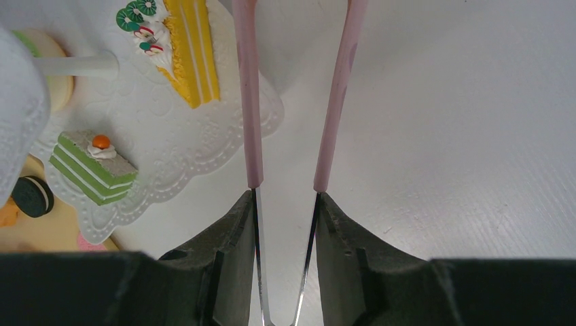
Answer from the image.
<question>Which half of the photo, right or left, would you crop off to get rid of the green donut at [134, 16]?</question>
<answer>Left.</answer>
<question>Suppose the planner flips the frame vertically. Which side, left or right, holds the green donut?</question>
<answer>Left.</answer>
